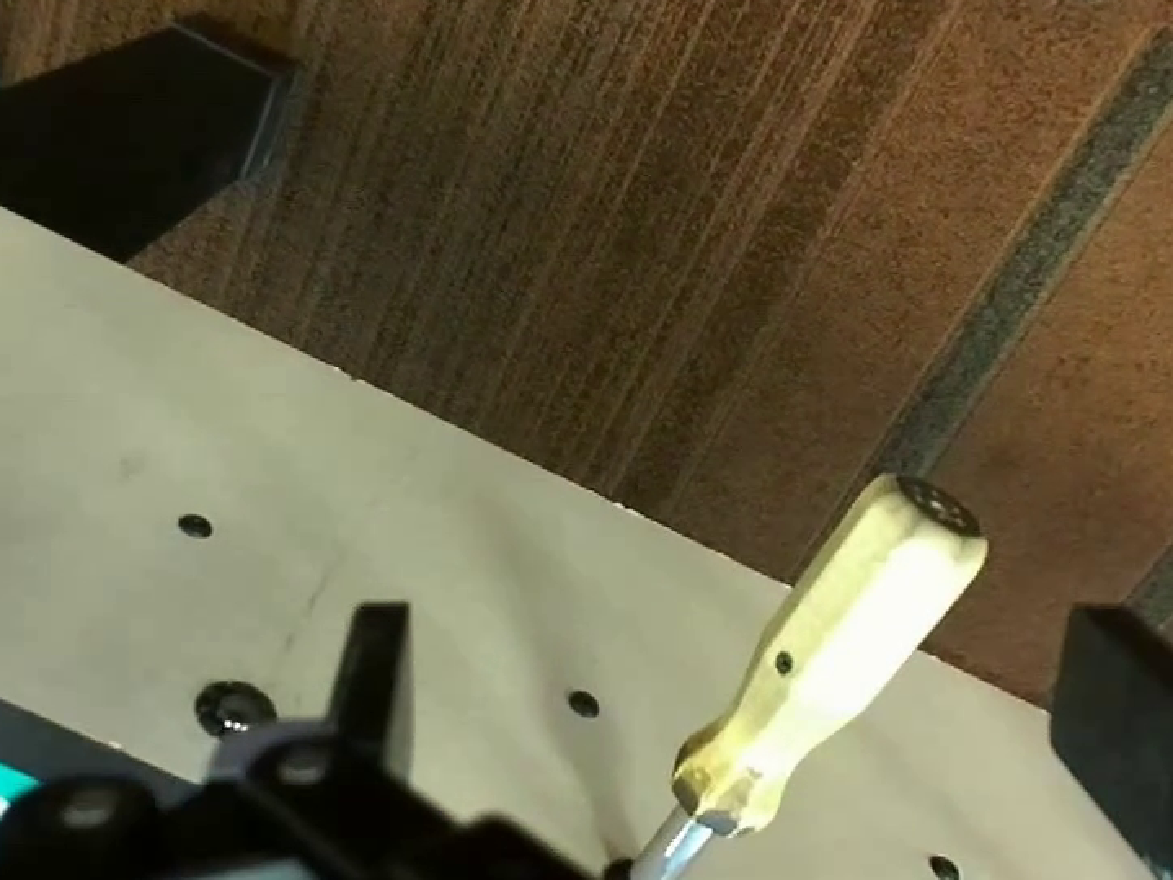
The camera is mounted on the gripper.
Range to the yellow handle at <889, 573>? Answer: 325 millimetres, roughly.
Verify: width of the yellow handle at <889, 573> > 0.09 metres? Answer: no
